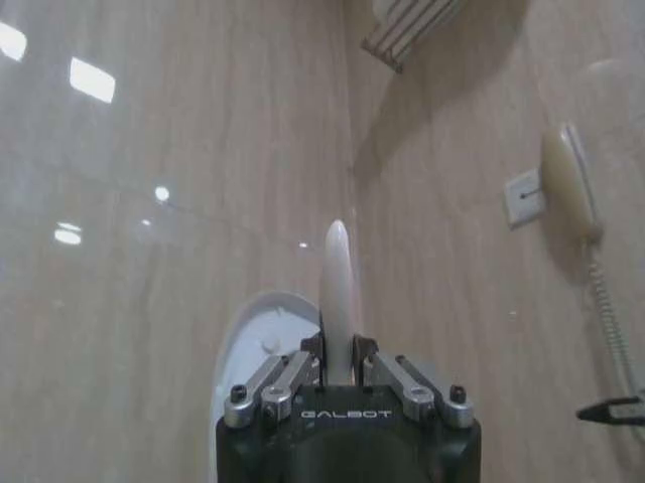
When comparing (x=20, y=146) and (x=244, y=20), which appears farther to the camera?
(x=244, y=20)

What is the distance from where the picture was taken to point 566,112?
28.31 inches

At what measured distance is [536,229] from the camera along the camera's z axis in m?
0.742

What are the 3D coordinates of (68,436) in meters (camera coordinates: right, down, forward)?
(-0.455, 0.251, 0.570)

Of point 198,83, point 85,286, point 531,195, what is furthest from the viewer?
point 198,83

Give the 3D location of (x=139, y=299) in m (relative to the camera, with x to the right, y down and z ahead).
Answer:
(-0.399, 0.084, 0.692)

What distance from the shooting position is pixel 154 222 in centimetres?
75.0

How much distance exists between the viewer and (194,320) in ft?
2.482

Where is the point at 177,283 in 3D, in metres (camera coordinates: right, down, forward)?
(-0.344, 0.064, 0.753)

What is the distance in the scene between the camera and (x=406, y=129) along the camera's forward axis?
1.099 metres

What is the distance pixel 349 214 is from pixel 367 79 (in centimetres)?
42.6

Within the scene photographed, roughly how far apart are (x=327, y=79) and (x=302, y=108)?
7.99 inches

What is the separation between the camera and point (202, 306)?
2.551 feet

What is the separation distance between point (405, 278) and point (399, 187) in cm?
23.2

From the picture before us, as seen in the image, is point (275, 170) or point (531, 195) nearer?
point (531, 195)

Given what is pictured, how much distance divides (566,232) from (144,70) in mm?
1030

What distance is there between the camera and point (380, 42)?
108.9cm

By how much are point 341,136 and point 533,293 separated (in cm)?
79.5

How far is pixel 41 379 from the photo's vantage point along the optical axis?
1.860 feet

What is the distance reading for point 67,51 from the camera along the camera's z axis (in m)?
0.715

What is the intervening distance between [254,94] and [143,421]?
752 mm

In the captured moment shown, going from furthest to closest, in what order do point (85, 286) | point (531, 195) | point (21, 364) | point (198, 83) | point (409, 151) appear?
point (409, 151), point (198, 83), point (531, 195), point (85, 286), point (21, 364)

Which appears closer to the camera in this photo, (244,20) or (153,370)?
(153,370)
